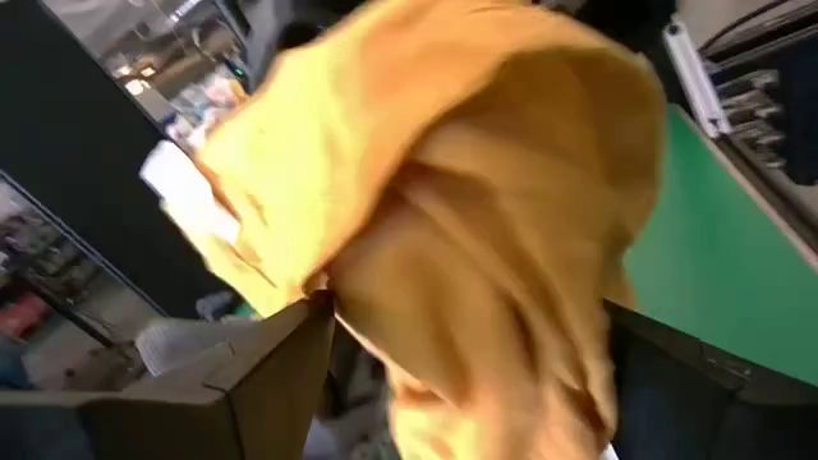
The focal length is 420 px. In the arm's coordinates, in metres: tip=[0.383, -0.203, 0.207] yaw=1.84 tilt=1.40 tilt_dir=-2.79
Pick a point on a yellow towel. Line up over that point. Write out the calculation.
Yellow towel: at (430, 168)
Going straight down, the gripper lands at: (450, 306)
Offset right in the image ≈ 0.010 m, ignoring height (the point only appears left of the landing spot because of the viewpoint)
Offset up in the image ≈ 0.000 m
Image right, in the arm's axes = (cos(yaw), sin(yaw)) = (cos(1.84), sin(1.84)) = (-0.266, 0.964)
Image up, in the arm's axes = (-sin(yaw), cos(yaw)) = (-0.964, -0.266)
Move = offset right * image right + offset up * image up = 0.010 * (-0.266, 0.964) + 0.000 * (-0.964, -0.266) = (-0.003, 0.010) m
Target = tip + move = (0.383, -0.203) + (-0.003, 0.010) = (0.380, -0.193) m
Length of the move = sqrt((-0.003)^2 + 0.010^2) = 0.010 m
Already lined up (within 0.02 m)? 0.010 < 0.02, so yes
